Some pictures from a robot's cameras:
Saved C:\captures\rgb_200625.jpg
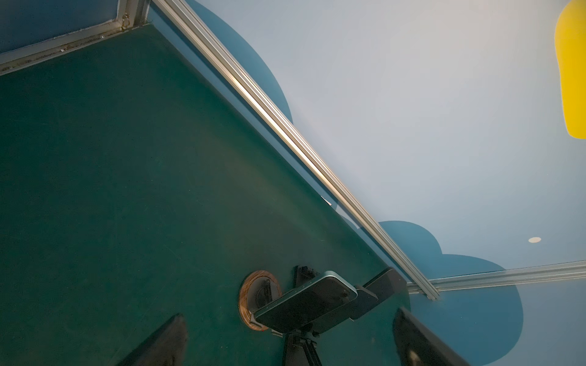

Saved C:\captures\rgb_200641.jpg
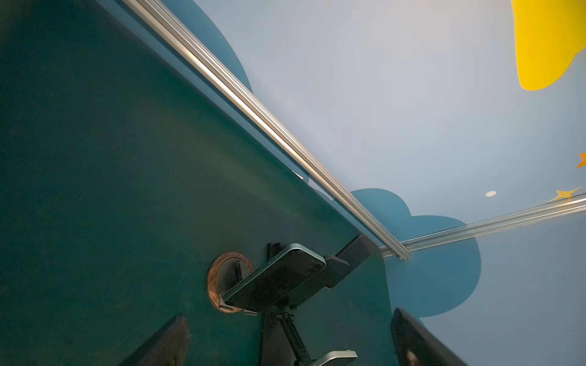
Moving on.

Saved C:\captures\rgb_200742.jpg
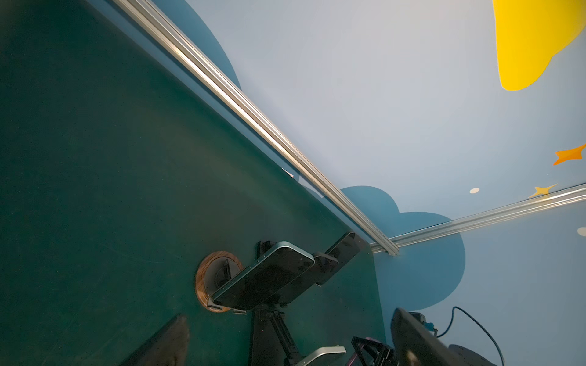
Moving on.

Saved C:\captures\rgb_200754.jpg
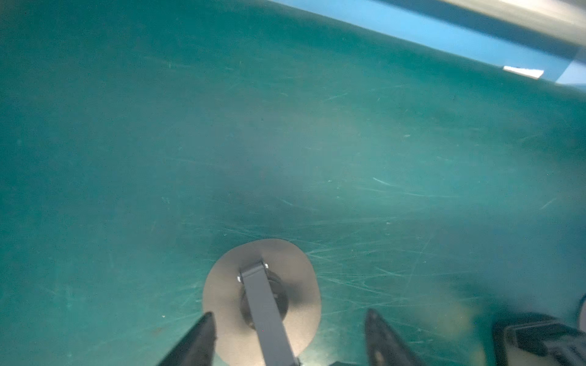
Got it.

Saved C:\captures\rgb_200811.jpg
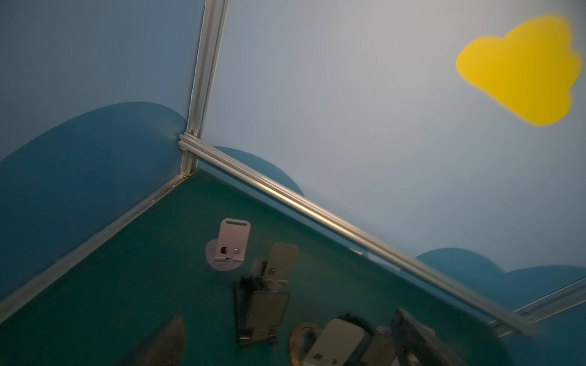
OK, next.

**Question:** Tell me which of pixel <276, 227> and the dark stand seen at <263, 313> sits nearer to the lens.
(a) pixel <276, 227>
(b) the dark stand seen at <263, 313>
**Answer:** b

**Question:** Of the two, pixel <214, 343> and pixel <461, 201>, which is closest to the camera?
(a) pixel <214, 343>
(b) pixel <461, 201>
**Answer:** a

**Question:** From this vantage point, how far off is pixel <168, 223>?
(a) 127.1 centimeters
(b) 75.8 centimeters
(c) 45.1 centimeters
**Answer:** c

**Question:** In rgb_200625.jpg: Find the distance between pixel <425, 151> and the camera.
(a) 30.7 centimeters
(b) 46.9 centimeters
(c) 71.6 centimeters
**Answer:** b

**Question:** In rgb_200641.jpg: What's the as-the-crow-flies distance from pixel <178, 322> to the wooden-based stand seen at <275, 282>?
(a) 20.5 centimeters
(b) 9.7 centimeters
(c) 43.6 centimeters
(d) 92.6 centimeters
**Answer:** a

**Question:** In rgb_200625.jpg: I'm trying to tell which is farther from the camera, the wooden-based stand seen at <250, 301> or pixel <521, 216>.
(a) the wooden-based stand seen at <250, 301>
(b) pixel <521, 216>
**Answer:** b

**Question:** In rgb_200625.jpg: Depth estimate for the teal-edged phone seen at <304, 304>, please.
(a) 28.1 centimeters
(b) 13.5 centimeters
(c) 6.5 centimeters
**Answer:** a

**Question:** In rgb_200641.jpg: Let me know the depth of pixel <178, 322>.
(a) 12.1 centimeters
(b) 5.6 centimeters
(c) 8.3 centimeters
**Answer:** c

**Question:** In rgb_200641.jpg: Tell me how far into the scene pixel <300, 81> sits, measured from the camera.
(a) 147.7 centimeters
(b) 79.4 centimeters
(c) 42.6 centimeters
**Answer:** c

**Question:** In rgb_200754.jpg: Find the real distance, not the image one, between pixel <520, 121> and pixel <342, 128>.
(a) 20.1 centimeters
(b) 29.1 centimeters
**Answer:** a

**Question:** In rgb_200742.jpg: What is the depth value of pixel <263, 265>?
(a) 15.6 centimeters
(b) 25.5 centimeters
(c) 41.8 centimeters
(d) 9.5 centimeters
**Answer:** b

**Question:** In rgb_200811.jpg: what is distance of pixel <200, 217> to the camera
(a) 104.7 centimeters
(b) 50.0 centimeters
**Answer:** b

